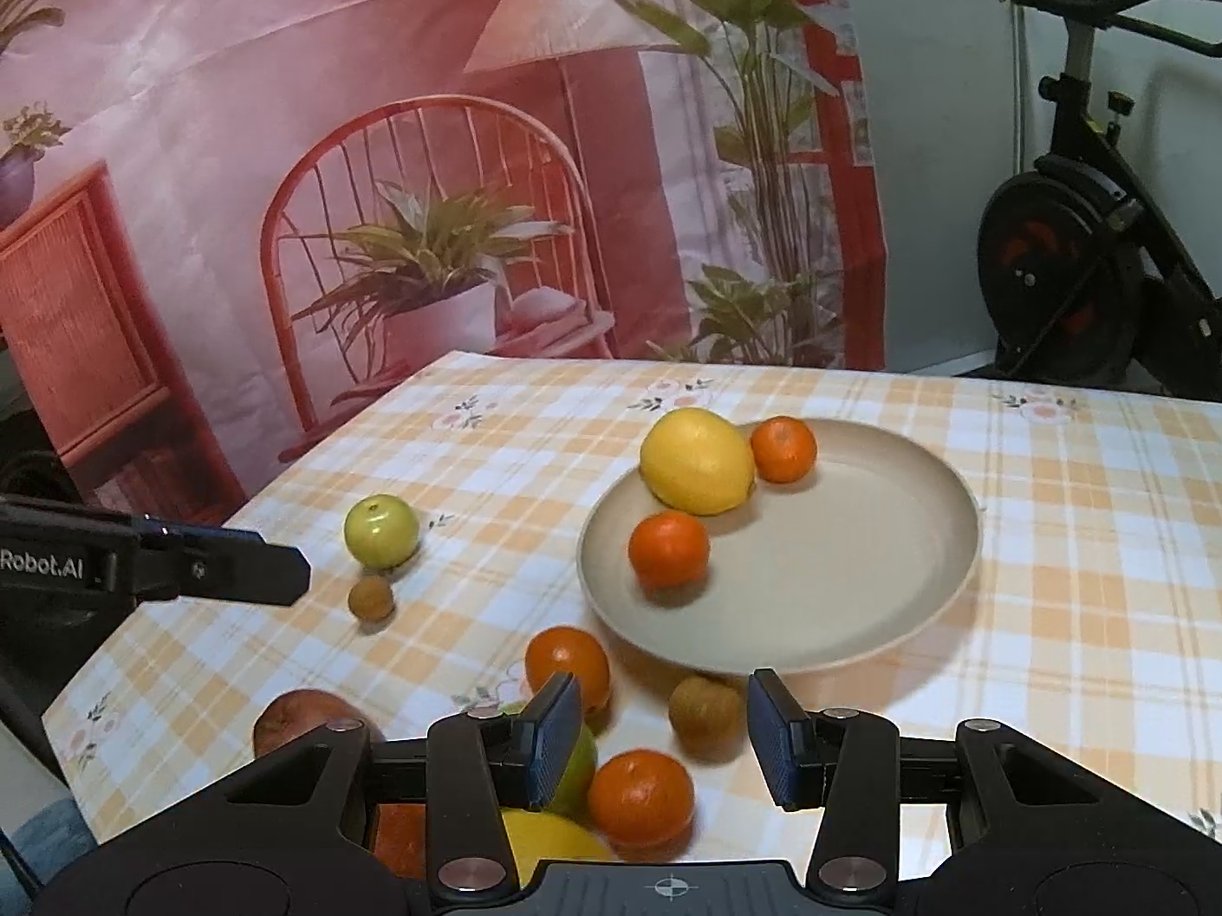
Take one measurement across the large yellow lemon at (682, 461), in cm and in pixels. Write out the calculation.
Actual span ≈ 6.1 cm
Edges: (640, 461), (753, 461)
Span in pixels = 753 − 640 = 113 px
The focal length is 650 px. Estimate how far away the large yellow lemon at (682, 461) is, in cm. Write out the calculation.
Distance = focal length × actual span / span in pixels = 650 × 6.1 / 113 = 35.1 cm
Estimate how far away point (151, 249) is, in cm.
49.4
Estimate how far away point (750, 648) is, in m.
0.28
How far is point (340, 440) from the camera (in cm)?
57.5
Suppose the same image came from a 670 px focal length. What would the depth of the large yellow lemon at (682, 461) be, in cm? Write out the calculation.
Distance = focal length × actual span / span in pixels = 670 × 6.1 / 113 = 36.2 cm
